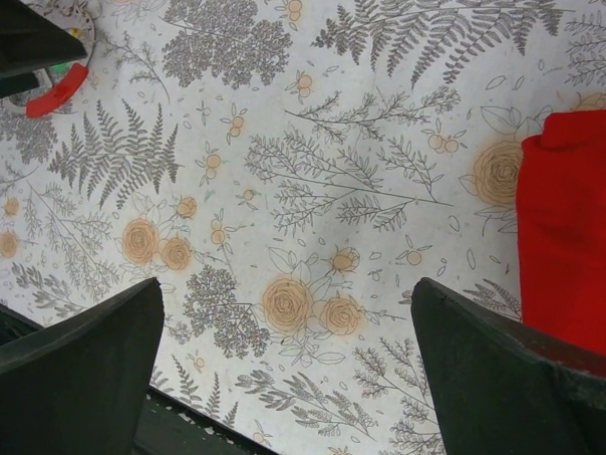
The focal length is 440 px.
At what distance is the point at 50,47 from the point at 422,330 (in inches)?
13.06

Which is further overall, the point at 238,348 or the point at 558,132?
the point at 238,348

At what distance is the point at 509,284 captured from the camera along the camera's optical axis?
0.875ft

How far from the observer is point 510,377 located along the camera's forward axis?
0.08 m

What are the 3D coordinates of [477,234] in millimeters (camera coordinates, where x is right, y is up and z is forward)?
(109, -4, 275)

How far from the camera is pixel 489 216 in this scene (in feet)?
0.89

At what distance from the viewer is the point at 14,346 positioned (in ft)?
0.28

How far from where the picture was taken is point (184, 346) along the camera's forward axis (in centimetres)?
35.0

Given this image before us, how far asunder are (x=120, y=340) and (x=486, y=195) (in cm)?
23.5

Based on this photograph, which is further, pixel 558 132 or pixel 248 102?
pixel 248 102

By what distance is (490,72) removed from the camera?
0.28 meters

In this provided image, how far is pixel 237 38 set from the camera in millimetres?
344

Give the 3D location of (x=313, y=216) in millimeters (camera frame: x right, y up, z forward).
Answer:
(7, 8, 315)

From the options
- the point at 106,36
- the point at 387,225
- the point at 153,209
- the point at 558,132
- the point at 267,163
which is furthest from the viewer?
the point at 106,36

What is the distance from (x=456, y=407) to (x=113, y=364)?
8.7cm

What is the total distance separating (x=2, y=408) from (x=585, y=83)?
30.7 cm

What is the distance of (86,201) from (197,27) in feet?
0.61

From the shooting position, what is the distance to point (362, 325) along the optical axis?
298 millimetres

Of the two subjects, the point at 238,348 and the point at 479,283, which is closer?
the point at 479,283

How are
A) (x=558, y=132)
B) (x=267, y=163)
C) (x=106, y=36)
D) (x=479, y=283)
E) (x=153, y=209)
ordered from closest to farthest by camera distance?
(x=558, y=132)
(x=479, y=283)
(x=267, y=163)
(x=153, y=209)
(x=106, y=36)

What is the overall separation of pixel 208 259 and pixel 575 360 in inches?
11.60

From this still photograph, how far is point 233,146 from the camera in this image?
0.34m

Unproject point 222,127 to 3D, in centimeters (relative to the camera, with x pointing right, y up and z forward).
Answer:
(-6.5, 8.0, 34.6)
